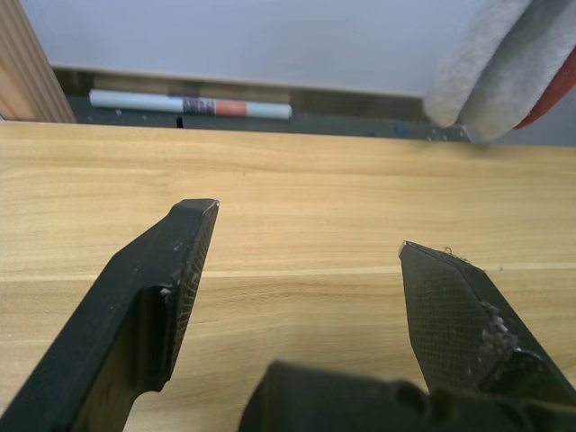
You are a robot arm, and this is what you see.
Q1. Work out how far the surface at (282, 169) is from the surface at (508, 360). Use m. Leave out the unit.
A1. 0.191

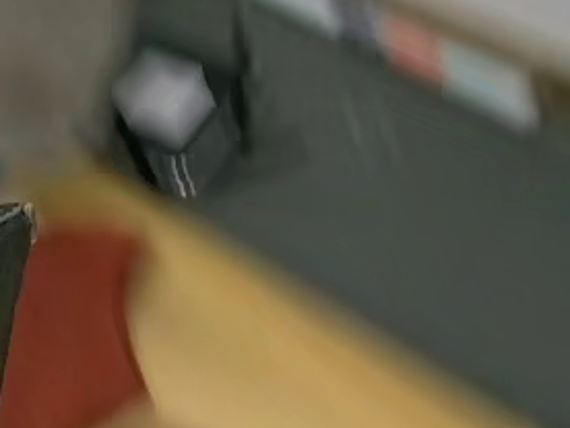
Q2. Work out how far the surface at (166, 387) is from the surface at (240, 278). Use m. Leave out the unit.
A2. 0.048

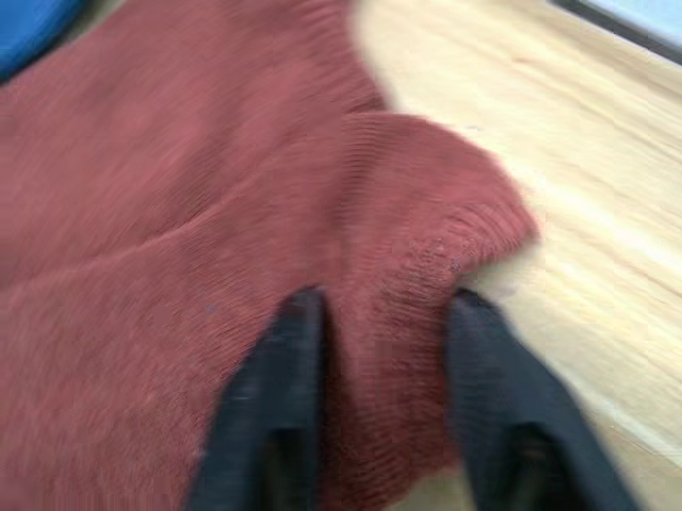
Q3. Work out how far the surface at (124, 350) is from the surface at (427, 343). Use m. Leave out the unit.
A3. 0.070

